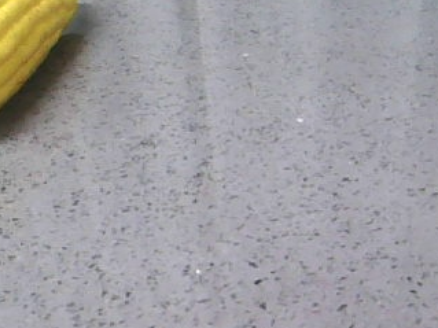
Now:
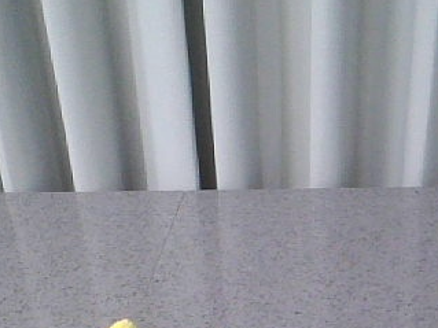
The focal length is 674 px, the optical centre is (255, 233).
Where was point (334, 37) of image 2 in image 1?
out of view
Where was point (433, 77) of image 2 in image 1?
out of view
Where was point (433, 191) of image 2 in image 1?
out of view
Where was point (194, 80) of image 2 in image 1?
out of view
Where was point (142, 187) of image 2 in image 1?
out of view
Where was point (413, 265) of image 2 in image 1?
out of view
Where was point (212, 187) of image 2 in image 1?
out of view
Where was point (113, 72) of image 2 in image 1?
out of view
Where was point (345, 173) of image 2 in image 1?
out of view
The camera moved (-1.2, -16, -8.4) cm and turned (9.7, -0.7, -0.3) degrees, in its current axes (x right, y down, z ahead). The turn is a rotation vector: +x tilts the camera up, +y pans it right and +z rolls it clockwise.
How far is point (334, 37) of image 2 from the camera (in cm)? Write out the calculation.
Match in image 1: out of view, so can't triangulate
Depth ~ 73.6 cm
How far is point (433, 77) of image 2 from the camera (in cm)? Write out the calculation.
Match in image 1: out of view, so can't triangulate
Depth ~ 74.6 cm
